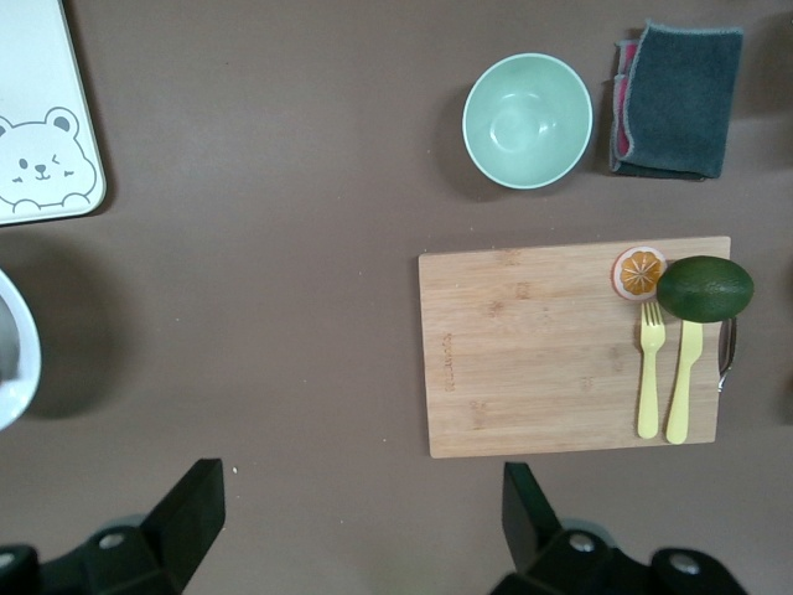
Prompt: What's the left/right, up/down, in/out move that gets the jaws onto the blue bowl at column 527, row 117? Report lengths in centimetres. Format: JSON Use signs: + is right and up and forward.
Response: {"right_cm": 14.1, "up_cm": 20.3, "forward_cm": 33.5}

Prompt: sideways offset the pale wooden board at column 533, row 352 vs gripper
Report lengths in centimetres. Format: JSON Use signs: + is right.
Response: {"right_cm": 16.1}

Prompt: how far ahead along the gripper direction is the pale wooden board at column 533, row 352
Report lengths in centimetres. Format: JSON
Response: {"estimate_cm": 35.8}

